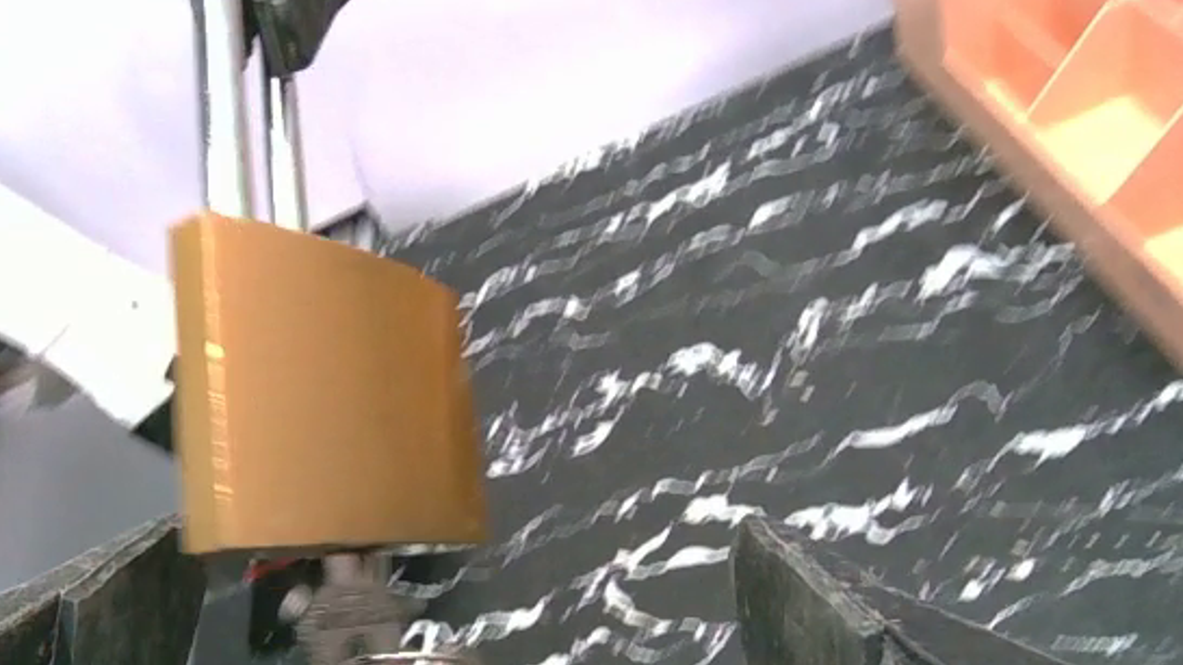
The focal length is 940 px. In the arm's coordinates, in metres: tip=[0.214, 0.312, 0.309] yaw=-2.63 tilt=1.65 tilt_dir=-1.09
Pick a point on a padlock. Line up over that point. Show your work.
Padlock: at (319, 393)
Going straight down, the gripper lands at: (463, 534)
Offset right in the picture: about -0.006 m
Offset up in the picture: about 0.000 m
Picture right, in the arm's axes = (cos(yaw), sin(yaw)) = (cos(-2.63), sin(-2.63)) = (-0.872, -0.490)
Picture up, in the arm's axes = (-sin(yaw), cos(yaw)) = (0.490, -0.872)
Move = offset right * picture right + offset up * picture up = -0.006 * (-0.872, -0.490) + 0.000 * (0.490, -0.872) = (0.005, 0.003) m
New position = tip + move = (0.214, 0.312) + (0.005, 0.003) = (0.219, 0.315) m
Distance to move = sqrt(0.005^2 + 0.003^2) = 0.006 m
Lined up before the move (within 0.02 m)? 0.006 < 0.02, so yes
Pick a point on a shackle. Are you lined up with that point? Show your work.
Shackle: at (222, 89)
Going straight down, the gripper lands at: (463, 534)
Offset right in the picture: about -0.009 m
Offset up in the picture: about 0.036 m
Picture right, in the arm's axes = (cos(yaw), sin(yaw)) = (cos(-2.63), sin(-2.63)) = (-0.872, -0.490)
Picture up, in the arm's axes = (-sin(yaw), cos(yaw)) = (0.490, -0.872)
Move = offset right * picture right + offset up * picture up = -0.009 * (-0.872, -0.490) + 0.036 * (0.490, -0.872) = (0.025, -0.027) m
New position = tip + move = (0.214, 0.312) + (0.025, -0.027) = (0.239, 0.285) m
Distance to move = sqrt(0.025^2 + (-0.027)^2) = 0.037 m
Lined up (within 0.02 m)? 0.037 >= 0.02, so no
